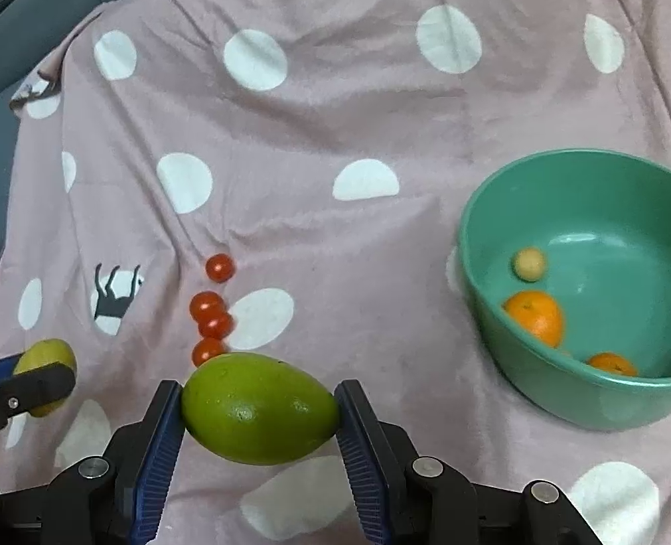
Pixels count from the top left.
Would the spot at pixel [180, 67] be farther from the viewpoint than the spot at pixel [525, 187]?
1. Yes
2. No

1. Yes

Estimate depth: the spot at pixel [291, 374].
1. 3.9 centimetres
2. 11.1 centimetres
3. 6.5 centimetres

2. 11.1 centimetres

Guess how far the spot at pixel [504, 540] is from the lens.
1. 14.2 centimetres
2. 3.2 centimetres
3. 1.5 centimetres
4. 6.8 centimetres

4. 6.8 centimetres

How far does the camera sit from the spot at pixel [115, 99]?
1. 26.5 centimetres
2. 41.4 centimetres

2. 41.4 centimetres

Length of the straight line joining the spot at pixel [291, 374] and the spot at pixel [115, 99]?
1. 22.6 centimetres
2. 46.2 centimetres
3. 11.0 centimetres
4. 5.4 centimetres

2. 46.2 centimetres

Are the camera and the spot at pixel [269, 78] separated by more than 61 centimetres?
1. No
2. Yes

1. No

